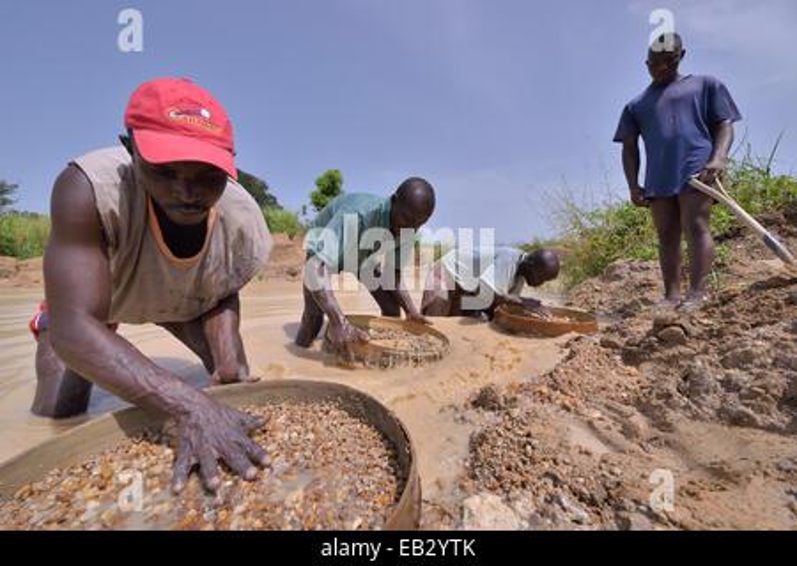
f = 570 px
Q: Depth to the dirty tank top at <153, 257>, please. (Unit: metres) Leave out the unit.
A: 1.380
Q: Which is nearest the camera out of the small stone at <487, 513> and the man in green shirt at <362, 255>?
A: small stone
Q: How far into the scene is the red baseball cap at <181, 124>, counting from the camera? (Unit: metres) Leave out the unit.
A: 1.067
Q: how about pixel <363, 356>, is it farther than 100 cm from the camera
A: yes
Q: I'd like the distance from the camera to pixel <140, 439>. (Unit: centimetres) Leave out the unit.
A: 110.6
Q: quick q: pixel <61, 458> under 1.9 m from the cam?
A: yes
